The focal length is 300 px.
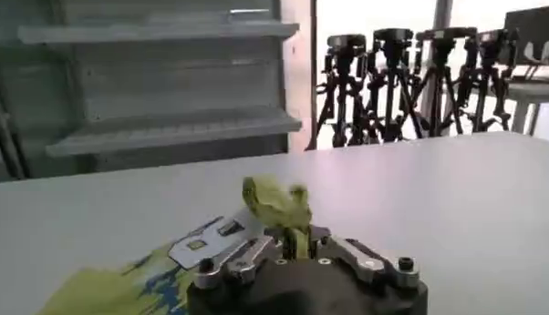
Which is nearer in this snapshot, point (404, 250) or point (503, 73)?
point (404, 250)

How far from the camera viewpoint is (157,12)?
1.30 meters

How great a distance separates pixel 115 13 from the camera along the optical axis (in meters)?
1.27

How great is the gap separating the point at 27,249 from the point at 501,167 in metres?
0.73

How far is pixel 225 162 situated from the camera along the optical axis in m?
0.61

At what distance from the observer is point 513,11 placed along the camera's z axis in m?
1.82

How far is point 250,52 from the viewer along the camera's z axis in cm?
140.6

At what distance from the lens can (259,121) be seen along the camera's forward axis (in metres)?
1.23

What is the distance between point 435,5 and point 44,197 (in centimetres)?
212.8

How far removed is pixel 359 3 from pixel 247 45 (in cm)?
75.6

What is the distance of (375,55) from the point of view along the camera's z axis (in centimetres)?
131.2

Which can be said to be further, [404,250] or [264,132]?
[264,132]

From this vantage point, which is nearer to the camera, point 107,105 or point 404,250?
point 404,250

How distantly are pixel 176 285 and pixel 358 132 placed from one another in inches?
44.90

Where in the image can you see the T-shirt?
(277, 201)

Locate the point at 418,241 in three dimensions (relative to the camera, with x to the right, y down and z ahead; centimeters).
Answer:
(16.5, 9.7, 34.2)

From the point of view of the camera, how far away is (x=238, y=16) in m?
1.37

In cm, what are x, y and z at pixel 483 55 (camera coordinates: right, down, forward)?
(104.6, -50.8, 147.8)
